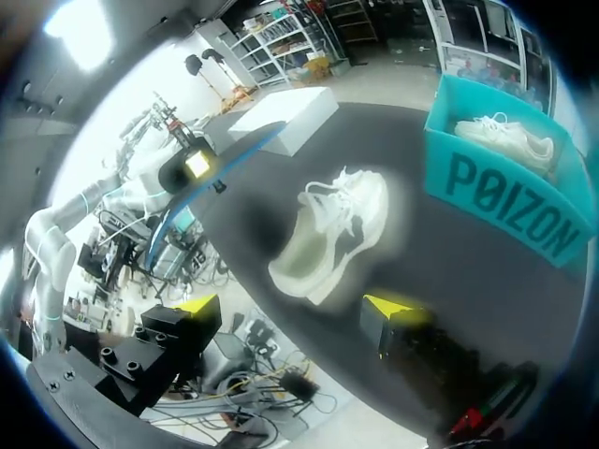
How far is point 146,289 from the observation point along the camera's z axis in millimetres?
2181

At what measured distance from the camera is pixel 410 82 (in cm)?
170.4

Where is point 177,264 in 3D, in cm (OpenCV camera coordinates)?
(-121.5, 39.2, 179.4)

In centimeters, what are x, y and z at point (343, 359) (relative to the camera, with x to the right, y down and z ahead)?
(8.4, 22.5, 27.2)

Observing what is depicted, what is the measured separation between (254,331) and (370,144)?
3.580 feet

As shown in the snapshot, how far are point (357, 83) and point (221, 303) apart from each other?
3.137 meters

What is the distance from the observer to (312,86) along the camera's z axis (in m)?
2.642

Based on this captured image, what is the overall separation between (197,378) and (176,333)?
1.247 m

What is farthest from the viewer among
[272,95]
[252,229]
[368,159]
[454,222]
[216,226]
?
[272,95]

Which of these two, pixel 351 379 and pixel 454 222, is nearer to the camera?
pixel 351 379

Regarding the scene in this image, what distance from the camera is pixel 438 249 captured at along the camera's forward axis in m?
0.279

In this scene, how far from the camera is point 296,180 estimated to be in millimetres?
535

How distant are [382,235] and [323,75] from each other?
3424 mm

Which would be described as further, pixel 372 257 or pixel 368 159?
pixel 368 159

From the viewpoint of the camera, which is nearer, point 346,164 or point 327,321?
point 327,321

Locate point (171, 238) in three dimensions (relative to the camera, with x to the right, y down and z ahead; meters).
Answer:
(-1.312, 0.121, 1.847)

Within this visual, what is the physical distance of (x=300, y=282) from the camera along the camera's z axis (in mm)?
289

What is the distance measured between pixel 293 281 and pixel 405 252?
0.205 m

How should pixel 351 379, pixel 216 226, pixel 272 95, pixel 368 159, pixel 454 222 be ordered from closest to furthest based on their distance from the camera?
1. pixel 351 379
2. pixel 454 222
3. pixel 368 159
4. pixel 216 226
5. pixel 272 95

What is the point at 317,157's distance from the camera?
1.770ft

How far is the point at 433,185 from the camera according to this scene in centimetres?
30.3

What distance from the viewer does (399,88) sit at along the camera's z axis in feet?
5.719

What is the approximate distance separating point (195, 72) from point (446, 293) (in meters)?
5.122
